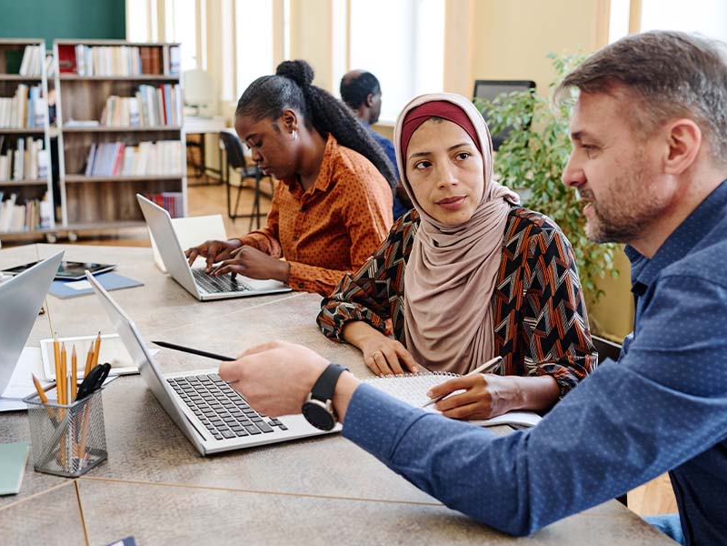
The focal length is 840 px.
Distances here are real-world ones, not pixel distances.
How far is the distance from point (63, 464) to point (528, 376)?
31.9 inches

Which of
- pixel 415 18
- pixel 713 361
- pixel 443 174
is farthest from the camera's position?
pixel 415 18

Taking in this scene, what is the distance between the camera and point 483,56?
506 centimetres

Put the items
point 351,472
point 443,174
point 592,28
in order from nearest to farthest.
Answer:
point 351,472 < point 443,174 < point 592,28

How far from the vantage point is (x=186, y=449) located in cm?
125

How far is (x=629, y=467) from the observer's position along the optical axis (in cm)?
93

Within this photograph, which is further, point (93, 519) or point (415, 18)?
point (415, 18)

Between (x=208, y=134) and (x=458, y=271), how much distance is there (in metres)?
10.6

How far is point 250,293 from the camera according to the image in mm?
2268

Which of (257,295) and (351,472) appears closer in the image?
(351,472)

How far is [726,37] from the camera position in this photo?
11.8 ft

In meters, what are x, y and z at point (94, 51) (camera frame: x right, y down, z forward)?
(-2.11, -1.73, 6.54)

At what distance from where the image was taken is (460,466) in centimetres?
101

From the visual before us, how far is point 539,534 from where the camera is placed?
1.02m

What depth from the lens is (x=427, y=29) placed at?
21.3ft

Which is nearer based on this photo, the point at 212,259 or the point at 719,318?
the point at 719,318

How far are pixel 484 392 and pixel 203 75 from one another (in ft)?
34.0

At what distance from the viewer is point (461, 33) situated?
510 centimetres

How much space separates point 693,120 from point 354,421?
0.56m

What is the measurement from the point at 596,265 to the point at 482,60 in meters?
1.77

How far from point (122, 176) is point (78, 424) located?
587 centimetres

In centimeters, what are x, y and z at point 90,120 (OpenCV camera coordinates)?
(-222, -123, 677)

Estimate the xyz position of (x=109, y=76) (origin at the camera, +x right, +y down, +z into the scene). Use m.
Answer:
(-2.00, -1.54, 6.56)
